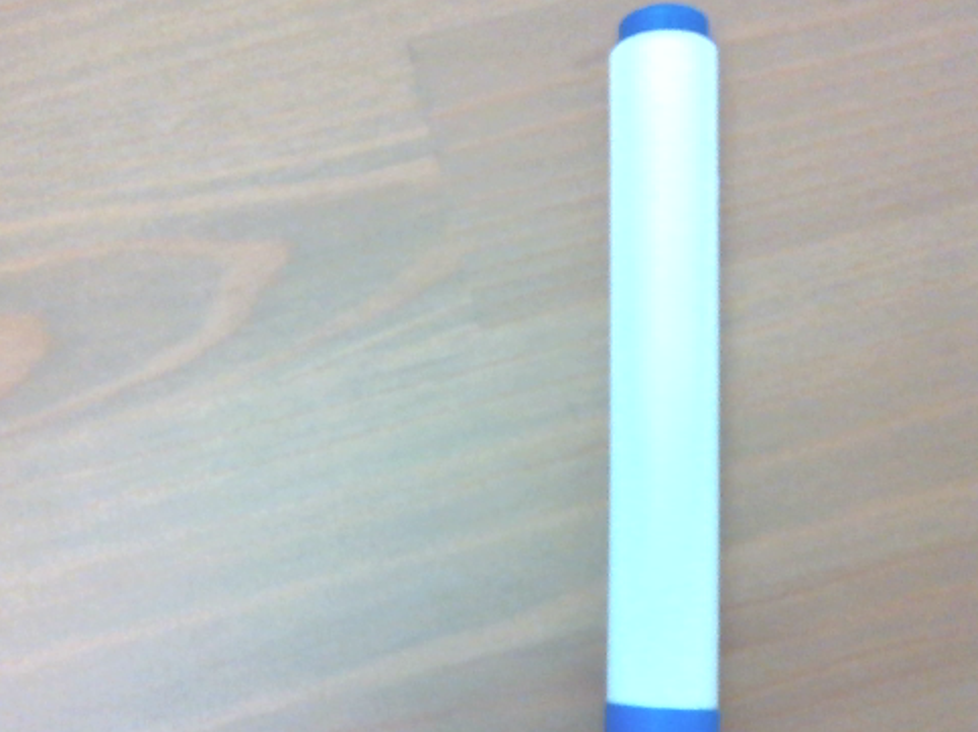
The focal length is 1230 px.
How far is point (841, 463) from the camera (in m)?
0.170
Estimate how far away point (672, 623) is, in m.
0.158
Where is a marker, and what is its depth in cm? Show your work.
Position in the image: (664, 376)
Opposite edges: (610, 484), (720, 485)
Apparent span = sqrt((720 - 610)**2 + (485 - 484)**2) = 110 px
Physical span ~ 1.4 cm
Depth = focal length * physical span / apparent span = 1230 * 1.4 / 110 = 15.7 cm
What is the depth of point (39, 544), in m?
0.172
